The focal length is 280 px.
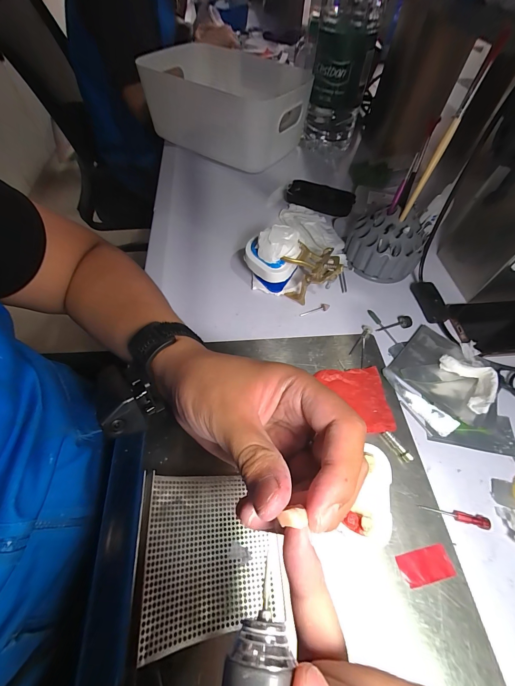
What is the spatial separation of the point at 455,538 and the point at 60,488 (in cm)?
36.7

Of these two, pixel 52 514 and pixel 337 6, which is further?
pixel 337 6

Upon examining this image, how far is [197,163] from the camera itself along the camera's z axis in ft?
1.861

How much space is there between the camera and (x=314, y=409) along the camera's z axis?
14.9 cm

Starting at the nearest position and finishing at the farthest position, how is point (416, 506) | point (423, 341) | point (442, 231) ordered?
point (416, 506)
point (423, 341)
point (442, 231)

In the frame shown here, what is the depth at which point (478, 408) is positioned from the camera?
28.7 cm

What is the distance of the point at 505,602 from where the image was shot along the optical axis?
22.4cm

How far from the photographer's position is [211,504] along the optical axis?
9.16 inches

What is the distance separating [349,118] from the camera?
1.803ft

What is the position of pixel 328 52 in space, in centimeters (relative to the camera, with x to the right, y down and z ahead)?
(12.1, -49.6, 48.4)

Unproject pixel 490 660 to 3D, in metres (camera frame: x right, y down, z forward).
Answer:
(0.169, 0.229, 0.205)

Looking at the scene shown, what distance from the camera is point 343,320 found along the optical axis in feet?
1.197

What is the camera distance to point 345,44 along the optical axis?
0.459m

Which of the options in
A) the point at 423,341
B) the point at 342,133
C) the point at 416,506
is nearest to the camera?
the point at 416,506

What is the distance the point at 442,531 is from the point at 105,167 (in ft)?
3.762

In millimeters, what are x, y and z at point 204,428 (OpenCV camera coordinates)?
(-31, 50, 165)

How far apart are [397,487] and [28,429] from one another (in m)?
0.346

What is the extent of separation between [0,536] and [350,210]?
0.564 m

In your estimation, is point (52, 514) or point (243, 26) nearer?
point (52, 514)

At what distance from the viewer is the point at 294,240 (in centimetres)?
33.9

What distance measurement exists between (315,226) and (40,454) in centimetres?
44.3

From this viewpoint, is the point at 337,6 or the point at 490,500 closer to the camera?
the point at 490,500

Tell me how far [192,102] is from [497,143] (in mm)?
457
